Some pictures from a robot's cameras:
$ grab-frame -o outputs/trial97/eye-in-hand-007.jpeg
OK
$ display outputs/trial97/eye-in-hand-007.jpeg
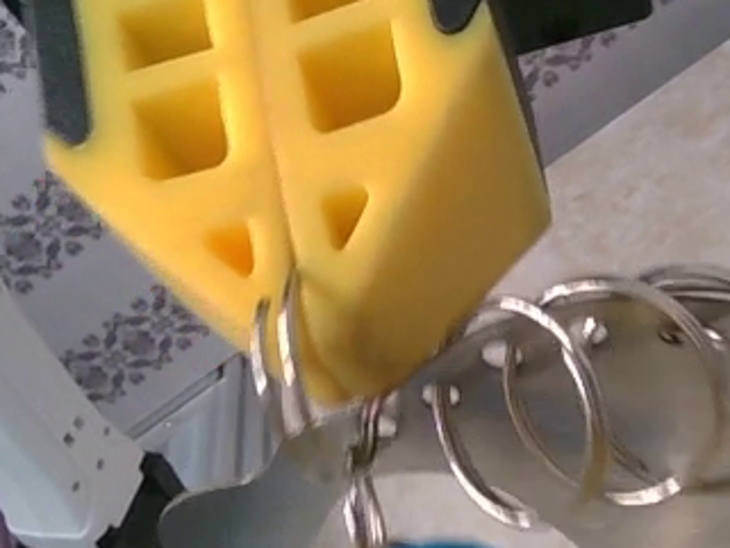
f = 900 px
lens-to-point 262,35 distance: 0.10 m.
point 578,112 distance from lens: 0.78 m.
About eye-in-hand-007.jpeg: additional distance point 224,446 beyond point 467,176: 0.67 m.
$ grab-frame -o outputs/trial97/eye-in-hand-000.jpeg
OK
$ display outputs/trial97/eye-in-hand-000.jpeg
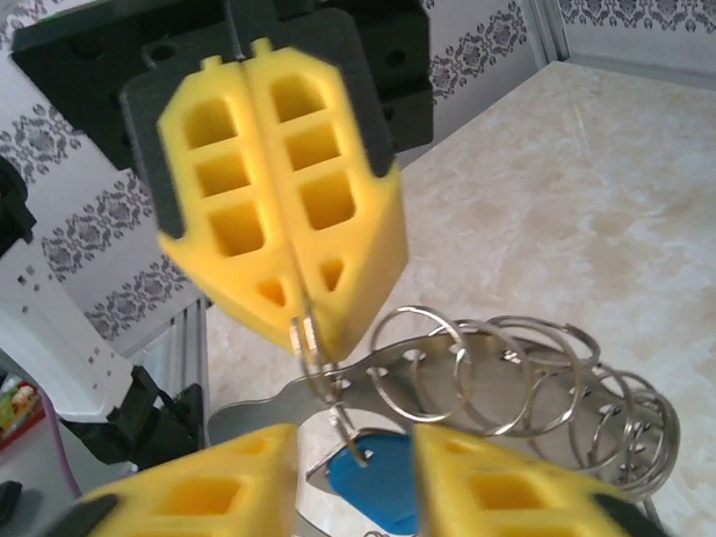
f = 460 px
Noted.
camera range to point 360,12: 0.13 m.
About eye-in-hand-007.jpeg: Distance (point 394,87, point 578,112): 0.71 m.
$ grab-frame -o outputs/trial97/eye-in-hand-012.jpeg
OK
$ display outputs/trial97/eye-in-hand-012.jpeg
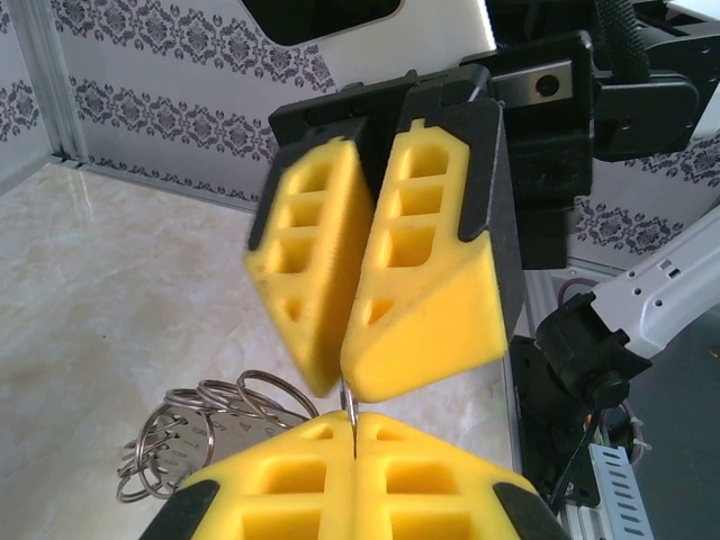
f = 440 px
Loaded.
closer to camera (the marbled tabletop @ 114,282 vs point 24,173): The marbled tabletop @ 114,282.
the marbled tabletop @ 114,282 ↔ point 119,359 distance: 0.12 m.
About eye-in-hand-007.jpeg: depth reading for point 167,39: 0.11 m.
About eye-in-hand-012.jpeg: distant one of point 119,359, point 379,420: Point 119,359.
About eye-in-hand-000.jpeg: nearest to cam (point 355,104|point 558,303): Point 355,104.
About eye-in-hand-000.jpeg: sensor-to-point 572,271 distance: 0.44 m.
